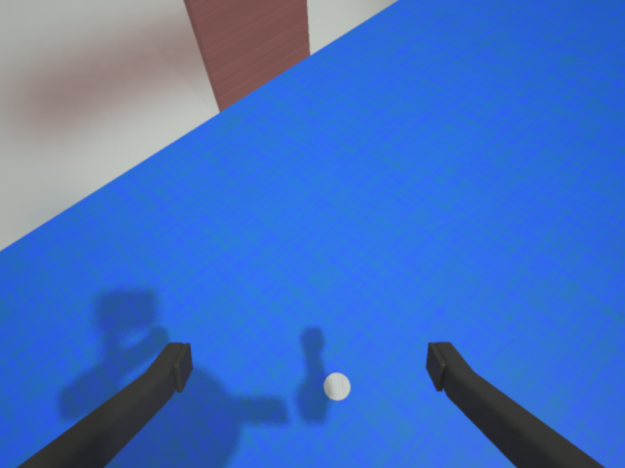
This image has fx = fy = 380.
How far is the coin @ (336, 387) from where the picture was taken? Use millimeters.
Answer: 265
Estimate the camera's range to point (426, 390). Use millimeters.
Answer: 263
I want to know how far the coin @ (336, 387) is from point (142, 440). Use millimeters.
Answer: 136
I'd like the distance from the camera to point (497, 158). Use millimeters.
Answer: 371
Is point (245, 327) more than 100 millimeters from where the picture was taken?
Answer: Yes
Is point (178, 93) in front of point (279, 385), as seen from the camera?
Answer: No
